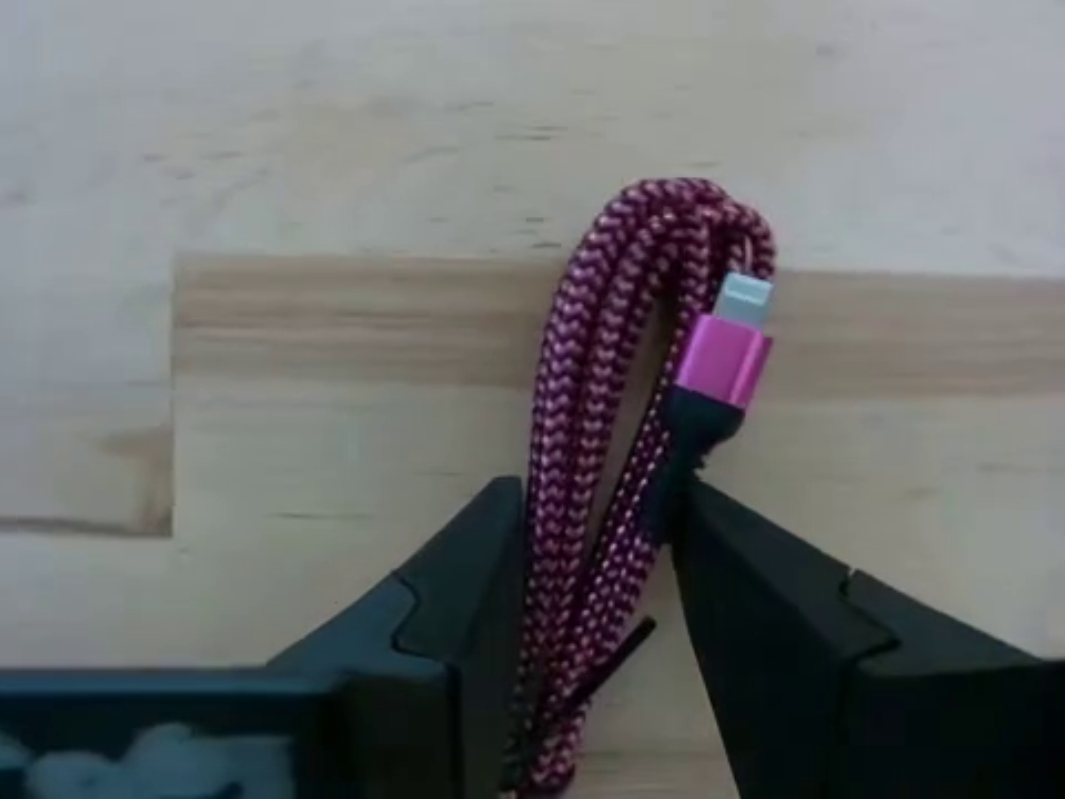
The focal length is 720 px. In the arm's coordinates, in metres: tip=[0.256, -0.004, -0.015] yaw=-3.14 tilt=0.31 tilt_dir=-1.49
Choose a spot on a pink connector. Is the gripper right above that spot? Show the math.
Pink connector: at (722, 354)
Going straight down, the gripper lands at: (615, 519)
Offset right in the picture ≈ 0.013 m
Offset up in the picture ≈ 0.025 m
Picture right, in the arm's axes = (cos(yaw), sin(yaw)) = (cos(-3.14), sin(-3.14)) = (-1.000, -0.002)
Picture up, in the arm's axes = (-sin(yaw), cos(yaw)) = (0.002, -1.000)
Move = offset right × picture right + offset up × picture up = 0.013 × (-1.000, -0.002) + 0.025 × (0.002, -1.000) = (-0.013, -0.025) m
Target = tip + move = (0.256, -0.004) + (-0.013, -0.025) = (0.243, -0.029) m
Length of the move = √((-0.013)² + (-0.025)²) = 0.028 m
Lined up (within 0.02 m)? 0.028 ≥ 0.02, so no
